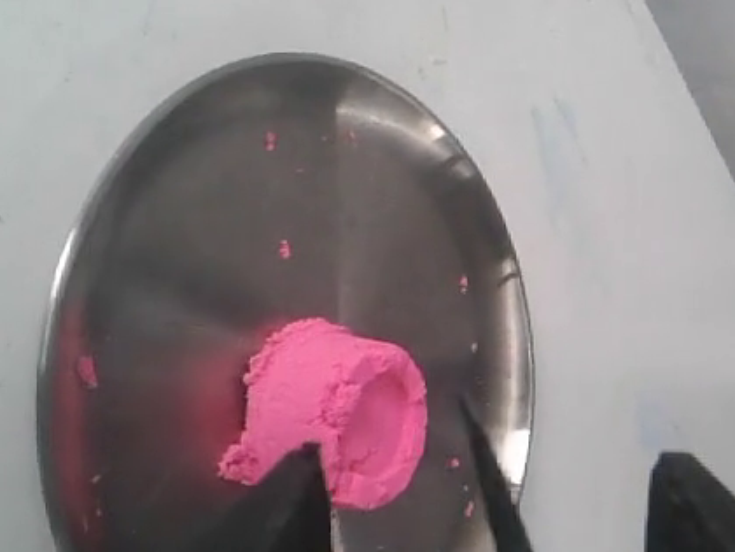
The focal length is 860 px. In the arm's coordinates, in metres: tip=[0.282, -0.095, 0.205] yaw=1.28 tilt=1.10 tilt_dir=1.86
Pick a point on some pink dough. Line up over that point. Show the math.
Pink dough: at (333, 388)
Spot straight below the gripper: left of the picture
Offset right in the picture ≈ 0.129 m
Offset up in the picture ≈ 0.024 m
Picture right, in the arm's axes = (cos(yaw), sin(yaw)) = (cos(1.28), sin(1.28)) = (0.287, 0.958)
Picture up, in the arm's axes = (-sin(yaw), cos(yaw)) = (-0.958, 0.287)
Move = offset right * picture right + offset up * picture up = 0.129 * (0.287, 0.958) + 0.024 * (-0.958, 0.287) = (0.014, 0.130) m
Target = tip + move = (0.282, -0.095) + (0.014, 0.130) = (0.296, 0.035) m
Length of the move = sqrt(0.014^2 + 0.130^2) = 0.131 m
Already lined up (within 0.02 m)? 0.131 >= 0.02, so no
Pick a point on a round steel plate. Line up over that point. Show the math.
Round steel plate: at (301, 155)
Spot straight below the gripper: left of the picture
Offset right in the picture ≈ 0.148 m
Offset up in the picture ≈ 0.119 m
Picture right, in the arm's axes = (cos(yaw), sin(yaw)) = (cos(1.28), sin(1.28)) = (0.287, 0.958)
Picture up, in the arm's axes = (-sin(yaw), cos(yaw)) = (-0.958, 0.287)
Move = offset right * picture right + offset up * picture up = 0.148 * (0.287, 0.958) + 0.119 * (-0.958, 0.287) = (-0.072, 0.176) m
Target = tip + move = (0.282, -0.095) + (-0.072, 0.176) = (0.210, 0.081) m
Length of the move = sqrt((-0.072)^2 + 0.176^2) = 0.190 m
Already lined up (within 0.02 m)? 0.190 >= 0.02, so no
